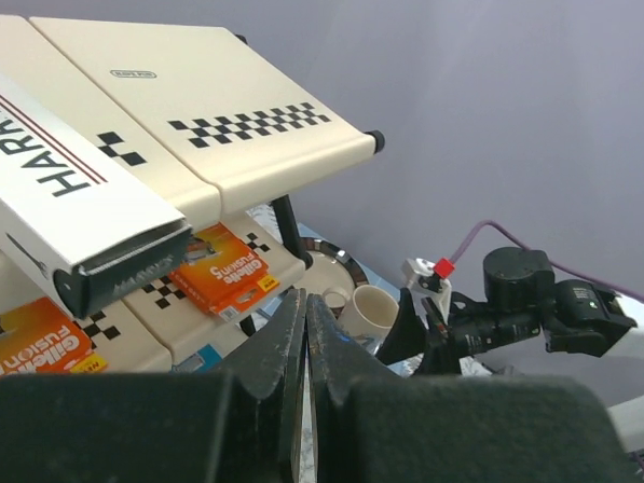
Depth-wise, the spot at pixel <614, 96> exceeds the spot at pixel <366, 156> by 10 in.
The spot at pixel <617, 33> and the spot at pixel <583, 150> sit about 7 in from each other.
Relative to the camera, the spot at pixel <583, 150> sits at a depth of 29 in.
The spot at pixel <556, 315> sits 19 in from the camera.
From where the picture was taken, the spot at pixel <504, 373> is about 38 in away.
